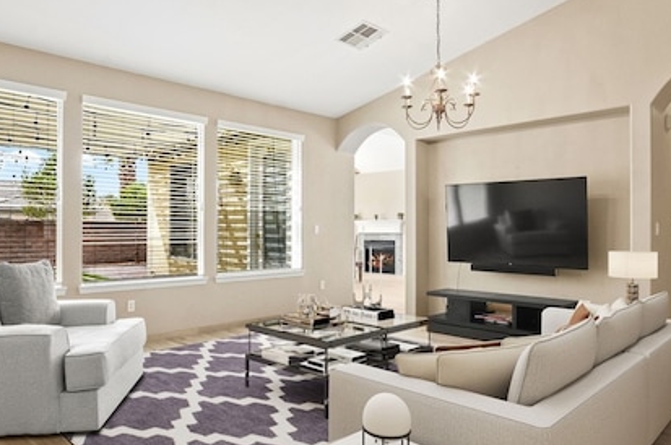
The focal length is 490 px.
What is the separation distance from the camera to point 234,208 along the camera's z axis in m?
5.74

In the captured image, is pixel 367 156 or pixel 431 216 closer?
pixel 431 216

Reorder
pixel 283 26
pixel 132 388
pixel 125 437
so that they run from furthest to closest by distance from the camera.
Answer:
pixel 283 26
pixel 132 388
pixel 125 437

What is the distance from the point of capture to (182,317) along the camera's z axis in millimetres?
5107

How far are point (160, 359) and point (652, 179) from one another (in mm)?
4504

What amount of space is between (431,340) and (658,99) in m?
3.00

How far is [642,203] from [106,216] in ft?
16.0

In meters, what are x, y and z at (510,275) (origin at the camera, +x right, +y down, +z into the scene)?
(1.89, 0.58, 5.40)

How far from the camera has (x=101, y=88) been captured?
4.61 metres

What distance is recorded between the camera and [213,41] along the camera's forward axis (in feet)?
14.6

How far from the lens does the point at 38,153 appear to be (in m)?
4.22

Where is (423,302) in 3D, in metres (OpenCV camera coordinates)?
(1.05, 0.98, 5.99)

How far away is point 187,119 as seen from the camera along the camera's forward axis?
17.1 feet

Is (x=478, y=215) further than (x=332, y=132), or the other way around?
(x=332, y=132)

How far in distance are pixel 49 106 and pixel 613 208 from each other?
5.28 meters

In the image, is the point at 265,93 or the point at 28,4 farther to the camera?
the point at 265,93

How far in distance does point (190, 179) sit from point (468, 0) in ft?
10.7

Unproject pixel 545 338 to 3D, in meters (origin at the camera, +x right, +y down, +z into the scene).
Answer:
(0.73, 0.41, 1.75)

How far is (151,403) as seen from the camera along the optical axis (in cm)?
306

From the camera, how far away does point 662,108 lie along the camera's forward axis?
4528 mm

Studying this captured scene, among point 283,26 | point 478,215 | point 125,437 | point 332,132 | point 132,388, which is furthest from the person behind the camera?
point 332,132

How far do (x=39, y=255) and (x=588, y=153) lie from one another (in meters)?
5.22

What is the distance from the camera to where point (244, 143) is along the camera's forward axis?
19.1 ft
